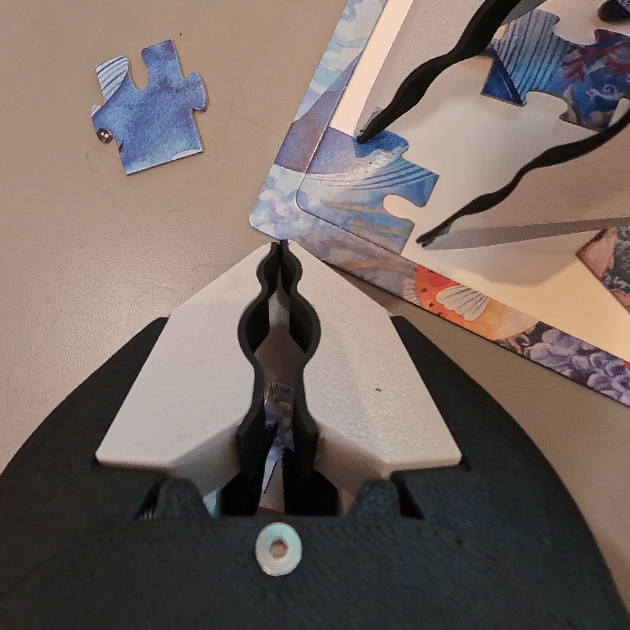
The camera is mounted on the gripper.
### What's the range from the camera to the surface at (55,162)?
14.5 cm

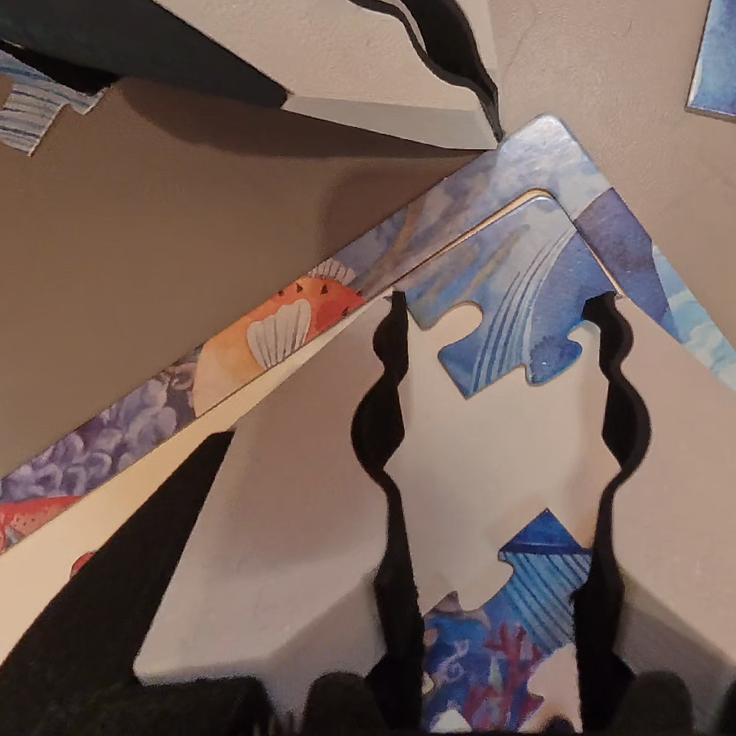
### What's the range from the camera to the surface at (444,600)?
15.0 cm

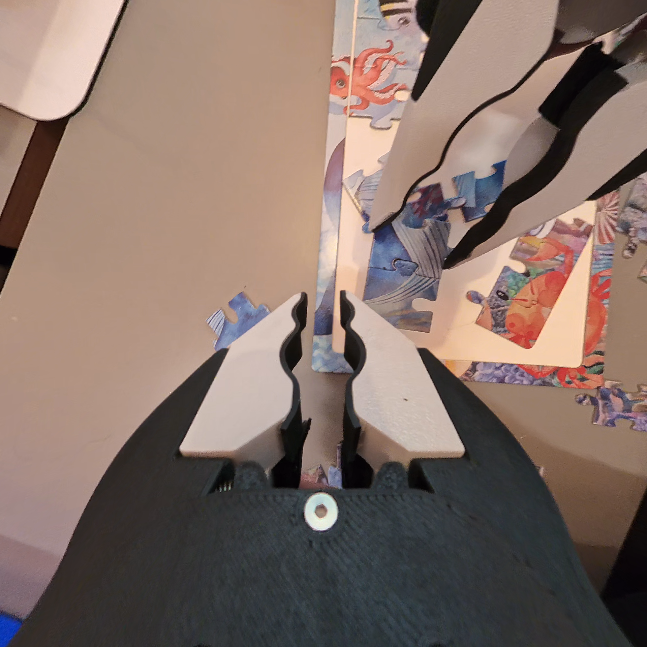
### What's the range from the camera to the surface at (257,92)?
19.5 cm

